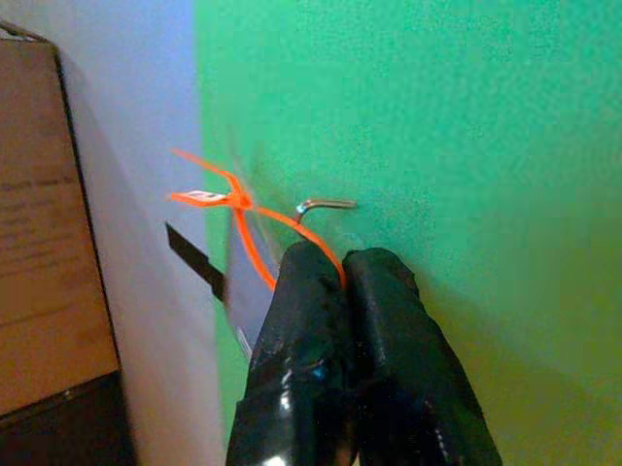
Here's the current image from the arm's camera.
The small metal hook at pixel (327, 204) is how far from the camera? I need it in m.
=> 0.107
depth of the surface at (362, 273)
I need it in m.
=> 0.087
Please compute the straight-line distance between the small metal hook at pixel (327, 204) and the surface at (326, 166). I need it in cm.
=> 1.0
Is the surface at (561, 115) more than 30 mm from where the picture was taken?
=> yes
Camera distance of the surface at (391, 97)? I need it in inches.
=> 3.5
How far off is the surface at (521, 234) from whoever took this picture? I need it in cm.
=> 7.3
